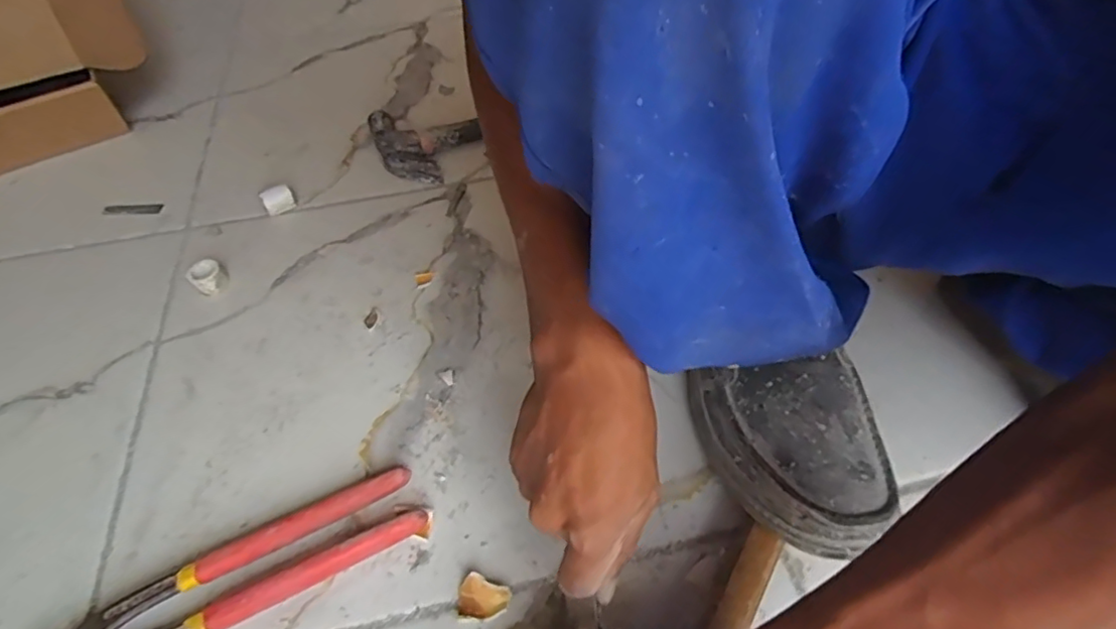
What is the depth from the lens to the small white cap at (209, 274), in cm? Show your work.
Edge pixels: (194, 263), (220, 291)
True size across the line of sight ≈ 3.3 cm
Apparent size = √((220 − 194)² + (291 − 263)²) = 38 px
Focal length ≈ 600 px
Depth = focal length × true size ÷ apparent size = 600 × 3.3 ÷ 38 = 52.1 cm
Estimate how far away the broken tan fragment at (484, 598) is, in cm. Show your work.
Edge pixels: (457, 595), (511, 595)
True size across the line of sight ≈ 3.1 cm
Apparent size = 511 − 457 = 54 px
Depth = focal length × true size ÷ apparent size = 600 × 3.1 ÷ 54 = 34.4 cm
